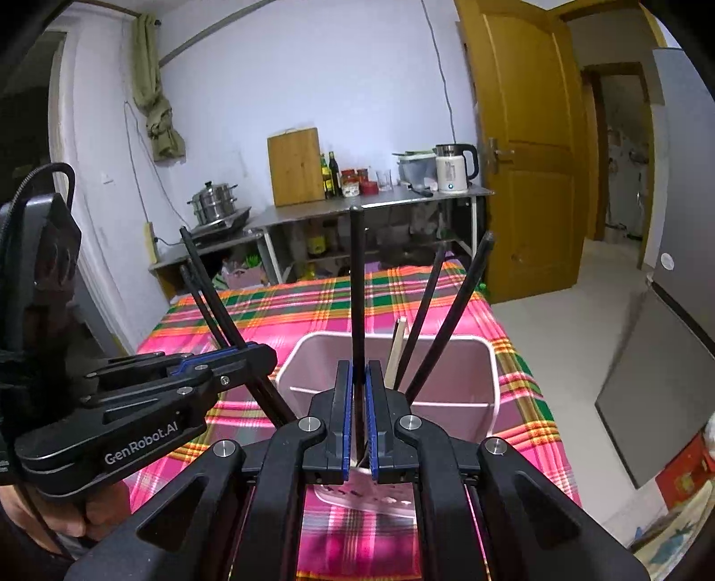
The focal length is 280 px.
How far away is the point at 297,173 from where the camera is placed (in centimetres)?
143.8

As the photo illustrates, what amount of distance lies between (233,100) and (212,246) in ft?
3.13

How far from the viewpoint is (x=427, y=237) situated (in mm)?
1508

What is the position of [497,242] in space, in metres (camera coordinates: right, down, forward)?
(0.782, -0.320, 1.350)

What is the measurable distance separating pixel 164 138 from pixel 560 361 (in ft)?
8.49

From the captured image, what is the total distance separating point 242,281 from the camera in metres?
1.31

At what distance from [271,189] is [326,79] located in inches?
29.75

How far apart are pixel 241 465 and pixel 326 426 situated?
1.19 inches

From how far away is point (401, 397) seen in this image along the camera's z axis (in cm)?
9.6

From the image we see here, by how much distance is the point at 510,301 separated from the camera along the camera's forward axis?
5.110 feet

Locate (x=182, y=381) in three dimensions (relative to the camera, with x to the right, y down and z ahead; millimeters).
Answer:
(-74, 35, 98)

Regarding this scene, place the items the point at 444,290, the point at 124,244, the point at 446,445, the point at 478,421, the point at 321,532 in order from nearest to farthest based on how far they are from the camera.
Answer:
the point at 446,445 < the point at 478,421 < the point at 321,532 < the point at 444,290 < the point at 124,244

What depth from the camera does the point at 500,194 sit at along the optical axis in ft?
3.98

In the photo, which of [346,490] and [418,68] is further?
[418,68]

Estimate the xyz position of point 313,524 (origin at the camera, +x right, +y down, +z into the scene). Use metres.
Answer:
(-0.040, 0.212, 0.194)

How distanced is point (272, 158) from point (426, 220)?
963mm

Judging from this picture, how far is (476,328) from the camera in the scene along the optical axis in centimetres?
38.8

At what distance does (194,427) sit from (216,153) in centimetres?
180.6

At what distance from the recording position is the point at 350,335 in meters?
0.22

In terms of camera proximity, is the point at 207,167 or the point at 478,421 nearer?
the point at 478,421

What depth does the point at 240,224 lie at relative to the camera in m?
1.34

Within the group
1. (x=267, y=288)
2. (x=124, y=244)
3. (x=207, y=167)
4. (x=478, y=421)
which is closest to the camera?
(x=478, y=421)

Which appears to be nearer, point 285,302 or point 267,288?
point 285,302
